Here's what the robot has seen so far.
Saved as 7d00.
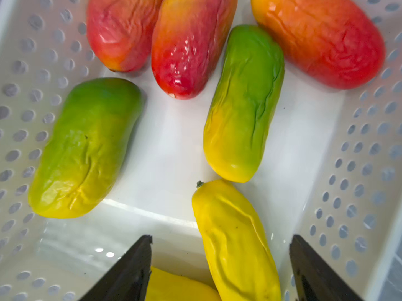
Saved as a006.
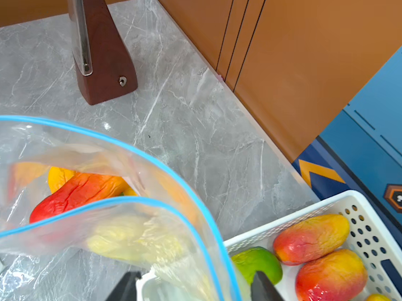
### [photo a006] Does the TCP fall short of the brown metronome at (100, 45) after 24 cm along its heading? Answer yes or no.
Yes.

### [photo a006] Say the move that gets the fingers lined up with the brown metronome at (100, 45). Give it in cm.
16.3 cm left, 5.0 cm up.

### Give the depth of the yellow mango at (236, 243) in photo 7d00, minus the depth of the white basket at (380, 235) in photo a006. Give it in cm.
-19.0 cm.

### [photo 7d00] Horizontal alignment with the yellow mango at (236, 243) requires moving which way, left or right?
Right.

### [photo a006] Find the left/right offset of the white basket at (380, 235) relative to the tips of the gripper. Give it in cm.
25.8 cm right.

